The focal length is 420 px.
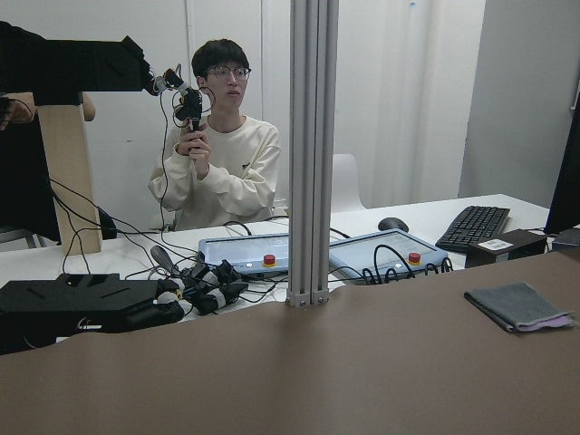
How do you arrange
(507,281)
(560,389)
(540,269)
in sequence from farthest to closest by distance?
(540,269) > (507,281) > (560,389)

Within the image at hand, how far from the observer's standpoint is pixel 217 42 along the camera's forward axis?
1439 mm

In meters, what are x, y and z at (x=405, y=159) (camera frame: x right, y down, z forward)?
(0.751, -0.397, 2.754)

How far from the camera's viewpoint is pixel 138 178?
243.1cm

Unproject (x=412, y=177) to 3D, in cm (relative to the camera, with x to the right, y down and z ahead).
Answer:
(80.5, -28.1, 277.6)

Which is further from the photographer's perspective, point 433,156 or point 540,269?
point 433,156

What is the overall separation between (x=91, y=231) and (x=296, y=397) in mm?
852

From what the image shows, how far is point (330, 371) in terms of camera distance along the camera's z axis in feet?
1.824

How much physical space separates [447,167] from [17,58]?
86.77 inches

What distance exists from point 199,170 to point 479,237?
890 mm

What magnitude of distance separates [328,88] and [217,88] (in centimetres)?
93.6

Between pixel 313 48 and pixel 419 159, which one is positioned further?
pixel 419 159

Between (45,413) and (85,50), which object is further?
(85,50)

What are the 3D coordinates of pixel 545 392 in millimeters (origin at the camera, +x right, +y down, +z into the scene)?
(317, 216, 523)

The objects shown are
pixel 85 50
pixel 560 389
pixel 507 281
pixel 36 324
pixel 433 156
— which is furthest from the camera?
pixel 433 156

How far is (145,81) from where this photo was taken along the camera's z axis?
43.76 inches

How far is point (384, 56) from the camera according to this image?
2.744 m

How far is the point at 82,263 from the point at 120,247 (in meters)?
0.117

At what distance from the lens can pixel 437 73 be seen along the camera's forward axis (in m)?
2.464

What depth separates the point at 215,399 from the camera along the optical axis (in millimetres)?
508

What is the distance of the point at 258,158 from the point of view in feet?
5.229

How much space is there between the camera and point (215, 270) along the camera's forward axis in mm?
939

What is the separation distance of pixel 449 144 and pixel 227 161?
1.492 meters
